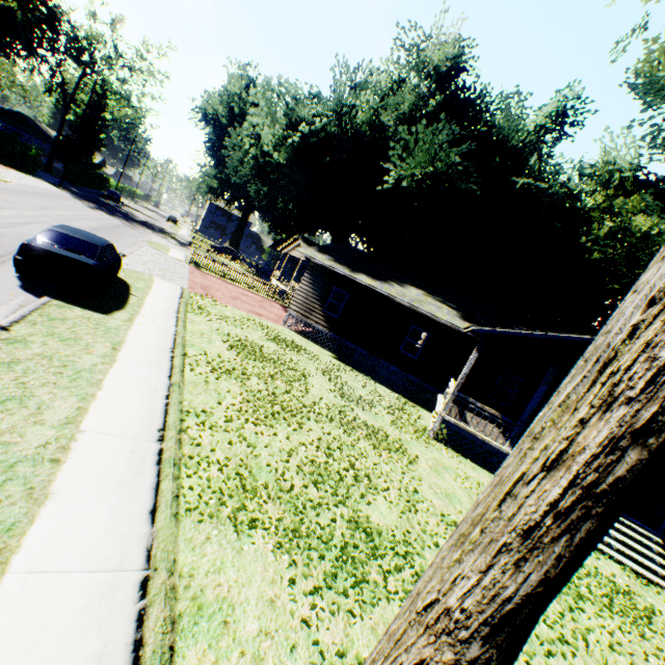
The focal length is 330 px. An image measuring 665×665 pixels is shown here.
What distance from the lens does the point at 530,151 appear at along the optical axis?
77.6ft

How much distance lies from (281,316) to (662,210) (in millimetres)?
29451

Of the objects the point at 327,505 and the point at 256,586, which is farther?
the point at 327,505

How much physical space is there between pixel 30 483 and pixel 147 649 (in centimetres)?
231

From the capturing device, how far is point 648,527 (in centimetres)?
1127

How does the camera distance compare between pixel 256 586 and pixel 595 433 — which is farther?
pixel 256 586

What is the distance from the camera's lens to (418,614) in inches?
75.9

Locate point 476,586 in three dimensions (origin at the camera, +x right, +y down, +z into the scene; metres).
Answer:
(0.76, 1.33, 1.75)

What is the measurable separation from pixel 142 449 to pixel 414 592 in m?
4.62

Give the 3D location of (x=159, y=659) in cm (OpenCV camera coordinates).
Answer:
(-150, 284, 289)

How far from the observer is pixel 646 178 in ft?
102

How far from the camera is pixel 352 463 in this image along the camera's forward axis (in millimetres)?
7957

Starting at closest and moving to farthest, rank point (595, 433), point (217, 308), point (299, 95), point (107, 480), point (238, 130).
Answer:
point (595, 433), point (107, 480), point (217, 308), point (299, 95), point (238, 130)

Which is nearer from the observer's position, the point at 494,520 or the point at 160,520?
the point at 494,520

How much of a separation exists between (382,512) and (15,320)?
854 centimetres

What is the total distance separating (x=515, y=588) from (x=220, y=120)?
59.5m

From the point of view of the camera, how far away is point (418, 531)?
262 inches

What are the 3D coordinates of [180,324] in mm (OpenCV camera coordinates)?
(-5247, -269, 11461)

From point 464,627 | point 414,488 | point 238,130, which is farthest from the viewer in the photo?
point 238,130

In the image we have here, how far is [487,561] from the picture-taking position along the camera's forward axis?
1.75m

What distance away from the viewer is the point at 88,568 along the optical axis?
3297 millimetres

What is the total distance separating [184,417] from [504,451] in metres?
10.9

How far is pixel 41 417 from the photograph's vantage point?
4812 millimetres
